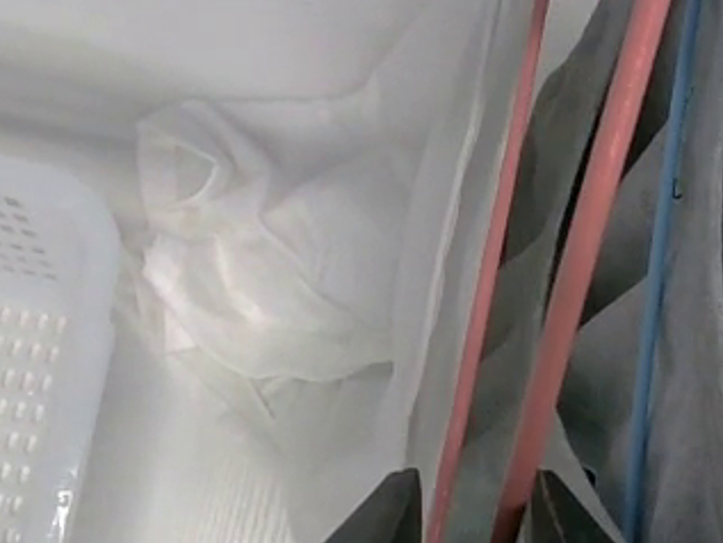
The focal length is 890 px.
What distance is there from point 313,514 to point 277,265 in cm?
13.8

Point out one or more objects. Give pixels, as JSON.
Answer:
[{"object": "pink hanger", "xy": [596, 222]}]

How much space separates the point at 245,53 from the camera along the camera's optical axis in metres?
0.540

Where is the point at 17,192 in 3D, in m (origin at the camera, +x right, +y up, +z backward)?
(-0.147, 0.032, -0.411)

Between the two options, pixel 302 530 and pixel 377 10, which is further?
pixel 377 10

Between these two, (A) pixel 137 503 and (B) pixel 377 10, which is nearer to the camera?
(A) pixel 137 503

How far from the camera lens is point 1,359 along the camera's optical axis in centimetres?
48.3

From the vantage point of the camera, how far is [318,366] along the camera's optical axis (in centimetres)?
49.2

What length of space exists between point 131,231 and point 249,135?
0.085m

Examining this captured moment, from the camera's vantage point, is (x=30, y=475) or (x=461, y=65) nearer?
(x=30, y=475)

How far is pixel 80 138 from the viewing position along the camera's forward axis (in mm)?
524

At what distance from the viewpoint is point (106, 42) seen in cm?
53.9

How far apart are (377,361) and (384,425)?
0.118 feet

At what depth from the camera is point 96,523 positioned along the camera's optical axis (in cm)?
46.8

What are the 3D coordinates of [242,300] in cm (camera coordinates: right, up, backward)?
(-6.4, -1.7, -50.1)

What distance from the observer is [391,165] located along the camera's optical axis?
1.720 feet

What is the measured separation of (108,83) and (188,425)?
0.648 ft

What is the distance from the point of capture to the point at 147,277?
19.82 inches
